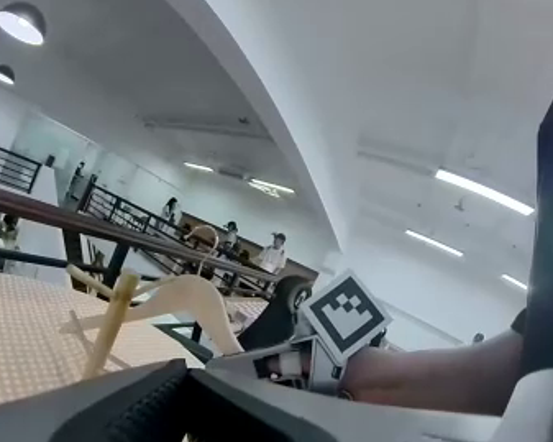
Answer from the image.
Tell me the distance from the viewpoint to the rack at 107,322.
0.20 metres
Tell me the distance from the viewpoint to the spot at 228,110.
5.16 metres
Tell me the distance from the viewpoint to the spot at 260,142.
5.78 metres
